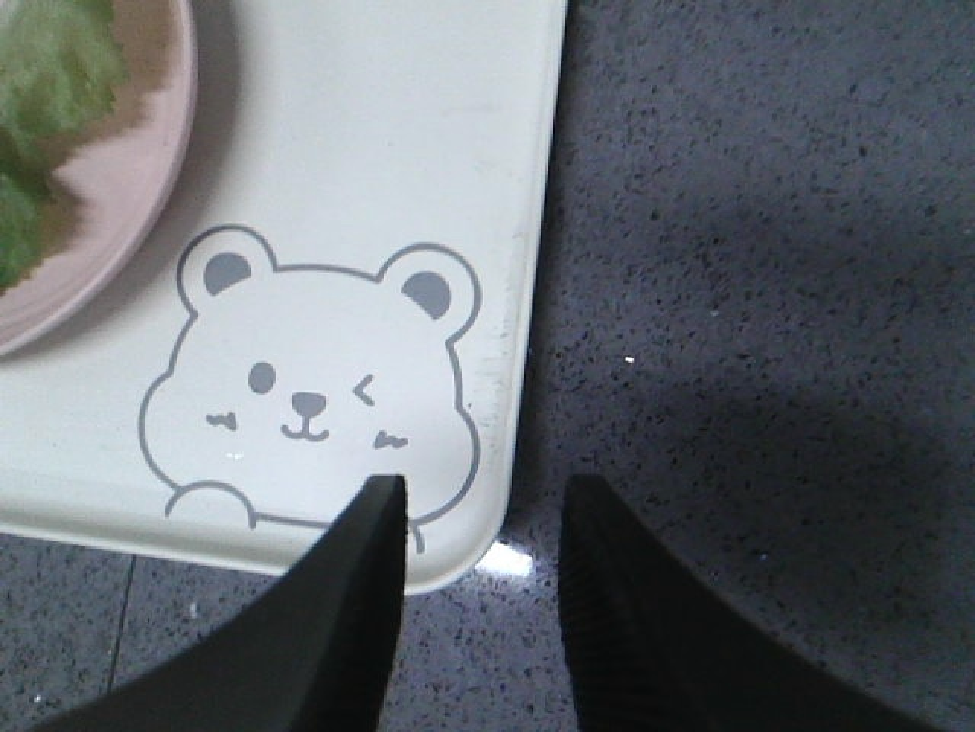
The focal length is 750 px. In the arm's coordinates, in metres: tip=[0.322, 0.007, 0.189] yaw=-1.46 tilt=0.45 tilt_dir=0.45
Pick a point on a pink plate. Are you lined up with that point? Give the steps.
Pink plate: pixel (113, 183)
Spot straight below the gripper: (539, 456)
Gap right in the picture: about -0.145 m
Gap up in the picture: about 0.089 m
Picture right, in the arm's axes = (cos(yaw), sin(yaw)) = (cos(-1.46), sin(-1.46)) = (0.111, -0.994)
Picture up, in the arm's axes = (-sin(yaw), cos(yaw)) = (0.994, 0.111)
Move = gap right * picture right + gap up * picture up = -0.145 * (0.111, -0.994) + 0.089 * (0.994, 0.111) = (0.072, 0.154) m
Goal = tip + move = (0.322, 0.007) + (0.072, 0.154) = (0.394, 0.161) m
Length of the move = sqrt(0.072^2 + 0.154^2) = 0.170 m
Lined up (within 0.02 m)? 0.170 >= 0.02, so no
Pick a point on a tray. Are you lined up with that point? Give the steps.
Tray: pixel (313, 328)
Spot straight below the gripper: (539, 456)
Gap right in the picture: about -0.076 m
Gap up in the picture: about 0.040 m
Picture right, in the arm's axes = (cos(yaw), sin(yaw)) = (cos(-1.46), sin(-1.46)) = (0.111, -0.994)
Picture up, in the arm's axes = (-sin(yaw), cos(yaw)) = (0.994, 0.111)
Move = gap right * picture right + gap up * picture up = -0.076 * (0.111, -0.994) + 0.040 * (0.994, 0.111) = (0.031, 0.080) m
Goal = tip + move = (0.322, 0.007) + (0.031, 0.080) = (0.353, 0.087) m
Length of the move = sqrt(0.031^2 + 0.080^2) = 0.086 m
Lined up (within 0.02 m)? 0.086 >= 0.02, so no
